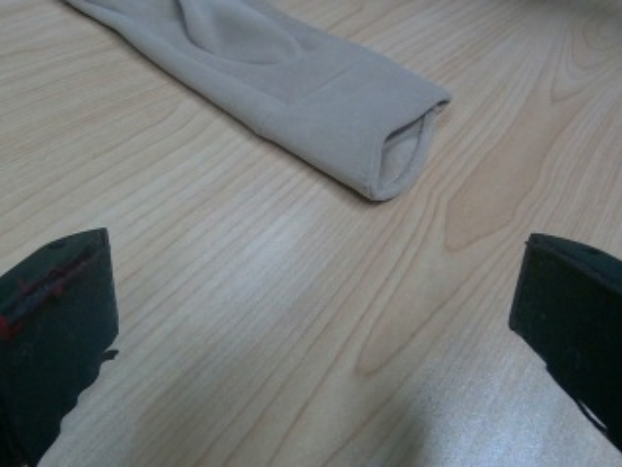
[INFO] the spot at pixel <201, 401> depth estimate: 11 cm
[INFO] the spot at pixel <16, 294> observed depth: 6 cm
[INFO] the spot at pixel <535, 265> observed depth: 9 cm
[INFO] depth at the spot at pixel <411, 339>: 13 cm
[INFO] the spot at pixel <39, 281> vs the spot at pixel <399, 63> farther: the spot at pixel <399, 63>
